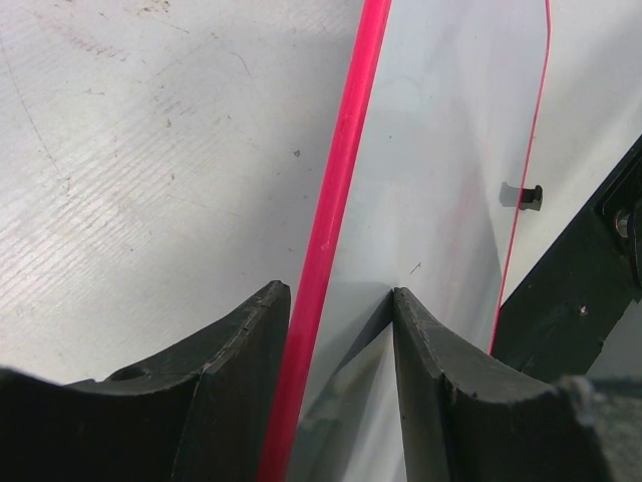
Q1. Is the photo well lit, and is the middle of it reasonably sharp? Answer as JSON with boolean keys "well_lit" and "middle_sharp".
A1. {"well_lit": true, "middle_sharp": true}

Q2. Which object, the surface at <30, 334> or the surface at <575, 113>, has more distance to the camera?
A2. the surface at <575, 113>

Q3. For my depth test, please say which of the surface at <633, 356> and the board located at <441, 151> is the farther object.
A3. the surface at <633, 356>

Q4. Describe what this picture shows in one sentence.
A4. Two black gripper fingers are at a glossy, pale panel with red edges, above a scuffed white surface, with a small black piece at the panel's right edge and a dark object on the right.

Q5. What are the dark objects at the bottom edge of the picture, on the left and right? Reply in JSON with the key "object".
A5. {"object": "black gripper fingers"}

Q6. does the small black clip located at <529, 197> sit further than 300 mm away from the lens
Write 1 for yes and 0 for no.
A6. 1

